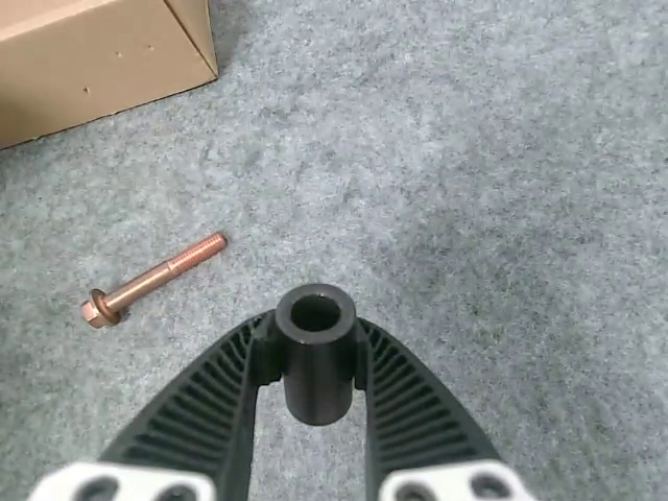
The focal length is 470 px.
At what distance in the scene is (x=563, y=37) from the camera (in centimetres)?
24.0

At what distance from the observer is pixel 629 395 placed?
186 millimetres

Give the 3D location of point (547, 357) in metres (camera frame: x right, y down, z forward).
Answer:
(0.090, 0.046, 0.196)

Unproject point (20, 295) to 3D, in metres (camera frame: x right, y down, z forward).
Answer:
(-0.164, 0.027, 0.253)

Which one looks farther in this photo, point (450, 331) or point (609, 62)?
point (609, 62)

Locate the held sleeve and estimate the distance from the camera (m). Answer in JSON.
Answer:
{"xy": [314, 360], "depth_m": 0.115}

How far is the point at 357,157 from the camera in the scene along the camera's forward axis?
241mm

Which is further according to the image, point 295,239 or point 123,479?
point 295,239

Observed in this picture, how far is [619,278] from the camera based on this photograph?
200 mm

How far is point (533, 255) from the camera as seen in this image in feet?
0.689

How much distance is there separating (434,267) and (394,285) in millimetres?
20

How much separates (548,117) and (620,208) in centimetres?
5.4

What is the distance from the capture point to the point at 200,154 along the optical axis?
260 mm

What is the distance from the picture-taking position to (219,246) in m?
0.236

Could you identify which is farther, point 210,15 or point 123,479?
point 210,15

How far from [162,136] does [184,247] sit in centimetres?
7.1

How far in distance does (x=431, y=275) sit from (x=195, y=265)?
11.7 centimetres

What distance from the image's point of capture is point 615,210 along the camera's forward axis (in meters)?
0.209
